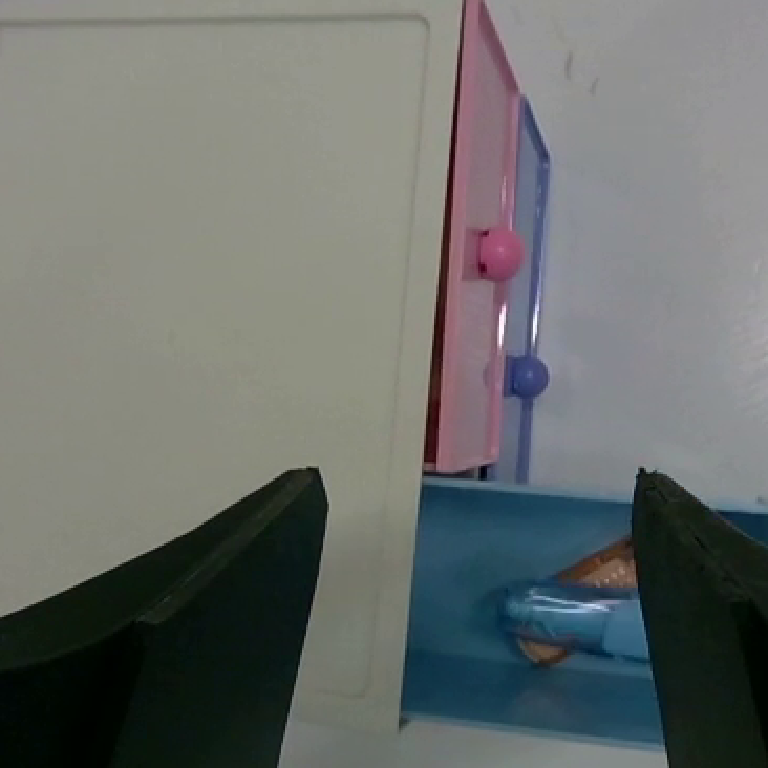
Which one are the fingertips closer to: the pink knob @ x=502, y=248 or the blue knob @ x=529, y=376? the pink knob
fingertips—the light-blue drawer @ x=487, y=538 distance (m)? 0.159 metres
